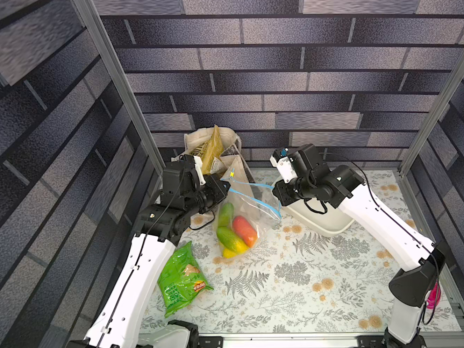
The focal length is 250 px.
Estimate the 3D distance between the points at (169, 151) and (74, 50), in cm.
52.1
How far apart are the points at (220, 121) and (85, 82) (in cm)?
46.4
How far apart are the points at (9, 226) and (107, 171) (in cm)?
36.3
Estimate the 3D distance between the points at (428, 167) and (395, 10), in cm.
62.0
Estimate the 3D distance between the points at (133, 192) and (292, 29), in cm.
84.8
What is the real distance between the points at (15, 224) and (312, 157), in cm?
65.7
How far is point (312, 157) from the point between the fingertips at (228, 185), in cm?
27.2
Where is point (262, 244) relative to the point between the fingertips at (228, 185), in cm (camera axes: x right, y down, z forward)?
8.7, 22.4, 26.2
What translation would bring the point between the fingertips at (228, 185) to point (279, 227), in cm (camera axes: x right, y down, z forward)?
15.5, 16.1, 30.9
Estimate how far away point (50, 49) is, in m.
0.637
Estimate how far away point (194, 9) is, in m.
0.769
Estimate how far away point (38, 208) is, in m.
0.603
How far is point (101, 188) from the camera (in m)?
0.839
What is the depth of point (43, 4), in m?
0.621
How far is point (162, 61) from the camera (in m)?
0.877
